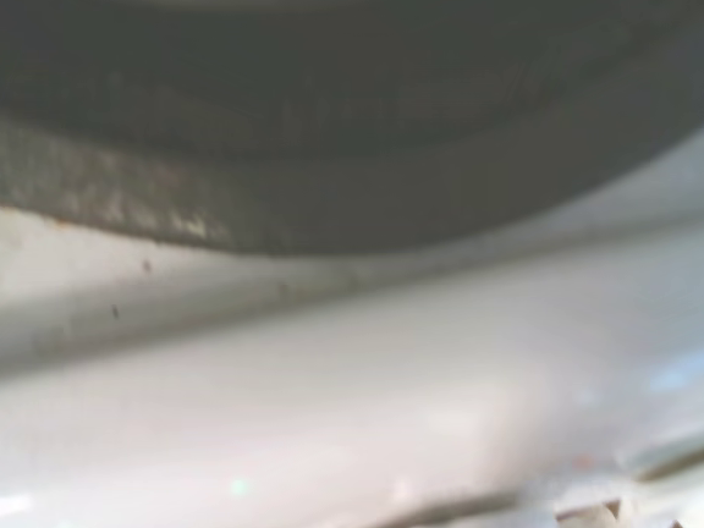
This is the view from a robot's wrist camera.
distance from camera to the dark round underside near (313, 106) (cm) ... 11.3
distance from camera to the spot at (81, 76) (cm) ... 11.0
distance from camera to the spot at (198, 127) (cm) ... 11.0
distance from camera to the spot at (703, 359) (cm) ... 11.4
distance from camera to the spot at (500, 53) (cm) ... 11.7
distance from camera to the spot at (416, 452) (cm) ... 11.2
